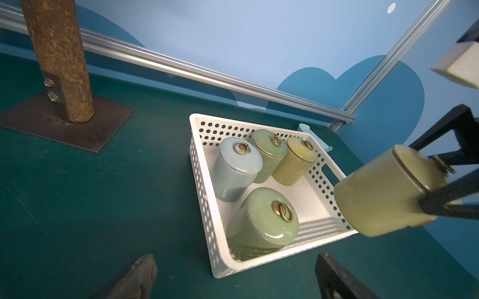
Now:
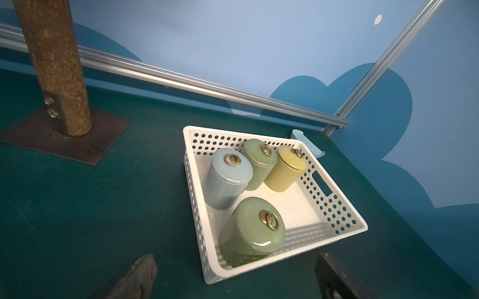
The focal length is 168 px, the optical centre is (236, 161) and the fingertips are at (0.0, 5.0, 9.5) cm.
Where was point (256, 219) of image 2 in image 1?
[268, 210]
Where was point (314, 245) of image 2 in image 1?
[325, 240]
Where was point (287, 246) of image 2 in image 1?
[299, 240]
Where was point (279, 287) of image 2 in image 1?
[290, 283]
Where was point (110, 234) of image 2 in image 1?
[113, 224]
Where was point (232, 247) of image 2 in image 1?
[242, 240]
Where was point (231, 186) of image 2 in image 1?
[240, 177]
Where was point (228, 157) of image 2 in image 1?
[237, 145]
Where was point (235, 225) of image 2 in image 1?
[246, 216]
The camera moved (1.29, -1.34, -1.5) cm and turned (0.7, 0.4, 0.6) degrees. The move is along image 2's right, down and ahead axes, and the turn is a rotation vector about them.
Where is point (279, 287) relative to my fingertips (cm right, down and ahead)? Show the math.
Same point in image 1: (290, 283)
Lens distortion: small, but non-square pixels can throw off triangulation
Estimated depth: about 27.0 cm
Right of the camera: about 6.9 cm
Down from the camera: about 19.0 cm
Offset = (right, down, depth) - fingertips = (6.9, 19.0, 27.0) - (0.0, 5.0, 9.5) = (6.9, 14.0, 17.5) cm
Between the fingers? no
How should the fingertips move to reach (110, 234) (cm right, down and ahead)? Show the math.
Same point in image 1: (113, 224)
Lens distortion: small
Corrected for the turn = (113, 224) rotated by (-0.7, -0.4, -0.6) degrees = (111, 228)
Disparity in y = 228 - 234 = -6 px, too small to triangulate
Estimated depth: about 23.1 cm
Right of the camera: about -17.4 cm
Down from the camera: about 9.4 cm
Offset = (right, down, depth) - fingertips = (-17.4, 9.4, 23.1) - (0.0, 5.0, 9.5) = (-17.4, 4.4, 13.6) cm
Between the fingers? no
